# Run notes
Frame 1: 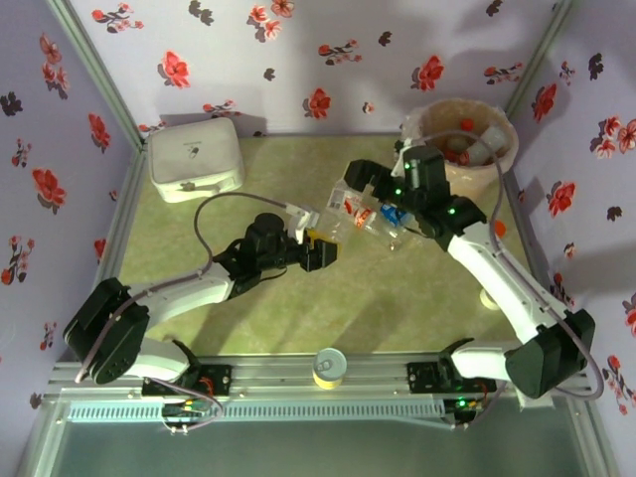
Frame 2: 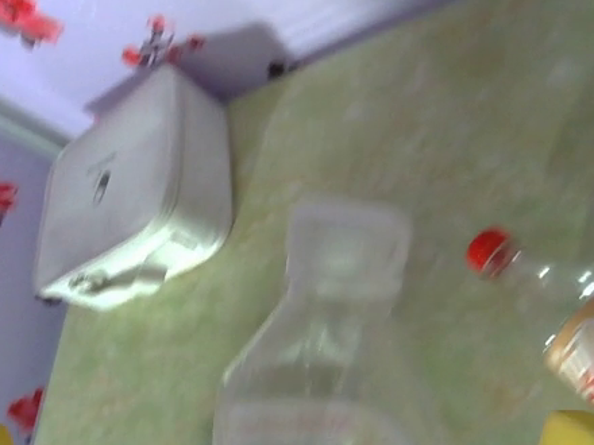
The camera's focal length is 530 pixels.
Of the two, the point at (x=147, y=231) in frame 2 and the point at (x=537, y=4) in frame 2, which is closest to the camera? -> The point at (x=537, y=4) in frame 2
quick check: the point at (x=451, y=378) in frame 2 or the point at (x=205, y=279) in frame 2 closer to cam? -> The point at (x=451, y=378) in frame 2
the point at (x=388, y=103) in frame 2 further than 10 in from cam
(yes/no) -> Yes
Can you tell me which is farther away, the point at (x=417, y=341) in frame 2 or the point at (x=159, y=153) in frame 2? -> The point at (x=159, y=153) in frame 2
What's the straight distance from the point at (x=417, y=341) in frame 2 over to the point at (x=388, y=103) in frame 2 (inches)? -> 9.0 in
